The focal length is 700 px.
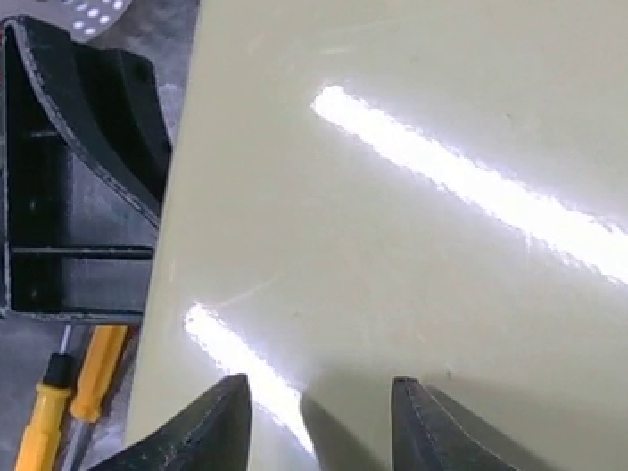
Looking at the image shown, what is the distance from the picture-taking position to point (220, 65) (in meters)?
0.188

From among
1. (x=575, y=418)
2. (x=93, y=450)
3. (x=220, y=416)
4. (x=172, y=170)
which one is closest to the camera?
(x=220, y=416)

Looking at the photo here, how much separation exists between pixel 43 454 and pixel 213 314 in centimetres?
26.7

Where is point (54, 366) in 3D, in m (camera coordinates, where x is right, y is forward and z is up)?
(-0.146, 0.396, -0.074)

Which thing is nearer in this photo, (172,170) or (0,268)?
(172,170)

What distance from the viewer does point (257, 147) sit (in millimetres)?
180

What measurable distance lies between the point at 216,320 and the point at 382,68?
73 mm

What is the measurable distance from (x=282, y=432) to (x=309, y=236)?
48 mm

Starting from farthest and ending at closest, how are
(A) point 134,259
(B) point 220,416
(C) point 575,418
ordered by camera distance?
1. (A) point 134,259
2. (C) point 575,418
3. (B) point 220,416

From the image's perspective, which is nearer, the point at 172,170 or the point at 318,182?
the point at 318,182

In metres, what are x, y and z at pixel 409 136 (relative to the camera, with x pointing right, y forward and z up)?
(0.022, 0.162, 0.022)

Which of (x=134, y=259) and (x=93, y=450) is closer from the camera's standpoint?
(x=134, y=259)

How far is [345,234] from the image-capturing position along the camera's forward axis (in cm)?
16.6

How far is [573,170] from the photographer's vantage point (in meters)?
0.146

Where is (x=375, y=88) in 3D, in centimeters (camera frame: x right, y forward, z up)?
(1.5, 16.8, 3.4)

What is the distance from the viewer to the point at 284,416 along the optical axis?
166mm

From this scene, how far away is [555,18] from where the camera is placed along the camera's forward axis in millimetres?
151

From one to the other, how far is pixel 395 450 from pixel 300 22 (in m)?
0.106

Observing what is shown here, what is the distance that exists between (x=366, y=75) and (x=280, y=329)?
0.063 metres

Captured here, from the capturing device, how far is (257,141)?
180 millimetres

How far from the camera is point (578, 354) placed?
0.458 feet

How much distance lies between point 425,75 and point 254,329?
0.237ft

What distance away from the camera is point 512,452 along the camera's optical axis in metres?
0.142
